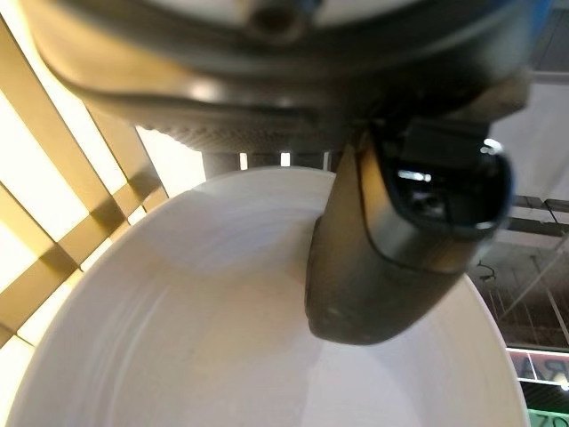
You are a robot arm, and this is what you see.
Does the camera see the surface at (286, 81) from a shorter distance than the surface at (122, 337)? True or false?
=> true
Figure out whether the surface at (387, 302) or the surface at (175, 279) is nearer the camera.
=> surface at (387, 302)
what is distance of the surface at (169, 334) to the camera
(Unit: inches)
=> 3.7
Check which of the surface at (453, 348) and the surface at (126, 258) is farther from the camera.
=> surface at (453, 348)
